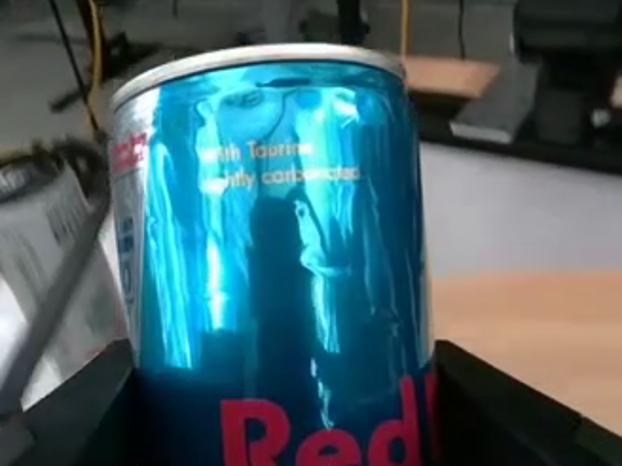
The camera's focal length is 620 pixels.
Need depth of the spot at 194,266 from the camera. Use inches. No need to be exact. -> ~3 in
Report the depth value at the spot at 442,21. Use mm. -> ~2748 mm
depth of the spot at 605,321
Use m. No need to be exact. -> ~0.34 m
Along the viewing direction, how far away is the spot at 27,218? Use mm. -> ~282 mm
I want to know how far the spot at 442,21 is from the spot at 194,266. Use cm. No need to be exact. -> ~287 cm
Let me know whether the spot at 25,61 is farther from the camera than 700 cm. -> No
